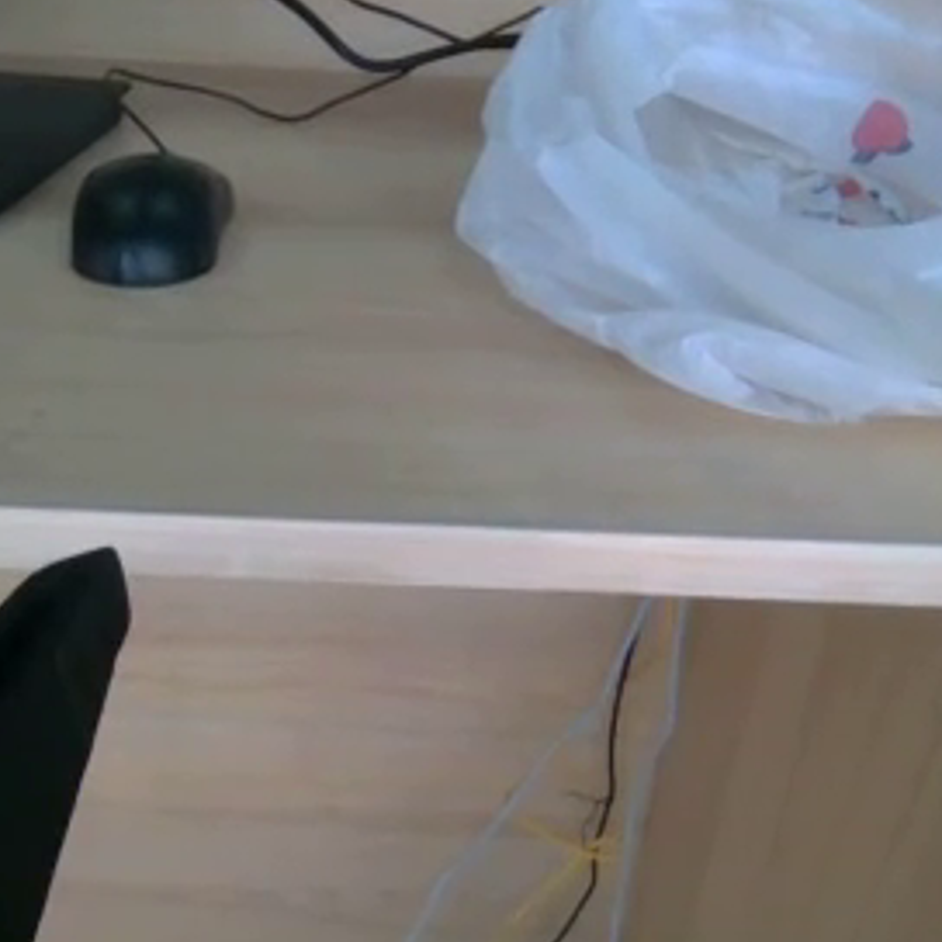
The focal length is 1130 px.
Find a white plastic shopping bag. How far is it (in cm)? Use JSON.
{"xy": [857, 195], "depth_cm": 49.9}
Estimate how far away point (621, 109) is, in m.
0.370
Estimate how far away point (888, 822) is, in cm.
50.4
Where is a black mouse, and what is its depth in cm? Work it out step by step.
Position in the image: (150, 223)
Edges: (74, 219), (230, 219)
Size in the image = 230 - 74 = 156 px
Actual size ~ 5.4 cm
Distance from the camera = focal length * actual size / size in the image = 1130 * 5.4 / 156 = 39.1 cm
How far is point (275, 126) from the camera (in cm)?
56.1
